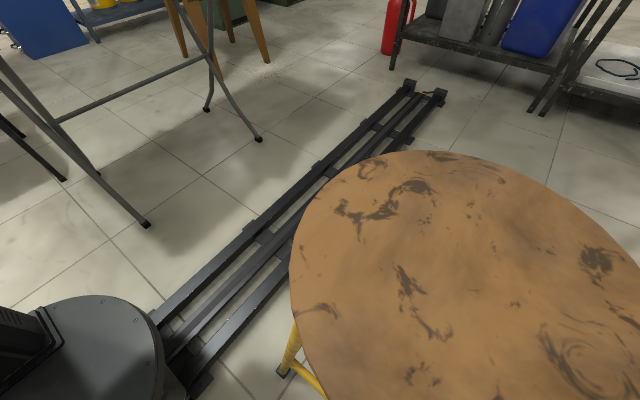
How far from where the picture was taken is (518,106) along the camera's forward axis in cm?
147.9

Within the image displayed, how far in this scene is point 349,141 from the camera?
1235 mm

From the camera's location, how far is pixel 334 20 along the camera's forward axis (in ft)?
7.873

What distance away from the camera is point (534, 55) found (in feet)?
4.296

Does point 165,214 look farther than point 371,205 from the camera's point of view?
Yes

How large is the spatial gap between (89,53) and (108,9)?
1.755 ft

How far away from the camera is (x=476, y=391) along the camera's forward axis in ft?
0.604

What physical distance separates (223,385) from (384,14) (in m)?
3.042

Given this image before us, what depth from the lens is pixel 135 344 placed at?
525mm

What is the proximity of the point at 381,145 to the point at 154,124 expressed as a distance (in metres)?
1.221

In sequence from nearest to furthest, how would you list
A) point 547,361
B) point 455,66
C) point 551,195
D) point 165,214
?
point 547,361 < point 551,195 < point 165,214 < point 455,66

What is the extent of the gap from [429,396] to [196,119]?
157.4 cm

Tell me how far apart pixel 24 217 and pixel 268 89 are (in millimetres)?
1291

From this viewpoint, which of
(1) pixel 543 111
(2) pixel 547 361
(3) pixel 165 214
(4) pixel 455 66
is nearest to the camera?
(2) pixel 547 361

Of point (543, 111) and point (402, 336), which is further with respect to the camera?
point (543, 111)

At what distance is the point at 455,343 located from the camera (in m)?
0.203

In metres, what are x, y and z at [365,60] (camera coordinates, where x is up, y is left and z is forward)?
(1.012, -0.330, 1.869)

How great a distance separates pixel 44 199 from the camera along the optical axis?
1079 millimetres

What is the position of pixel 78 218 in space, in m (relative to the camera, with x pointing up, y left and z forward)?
(-0.073, 0.953, 1.017)

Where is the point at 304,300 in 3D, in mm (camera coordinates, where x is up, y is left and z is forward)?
(-88, 14, 225)

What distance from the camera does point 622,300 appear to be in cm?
22.2

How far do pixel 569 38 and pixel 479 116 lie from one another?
743mm

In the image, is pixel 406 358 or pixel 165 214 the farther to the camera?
pixel 165 214
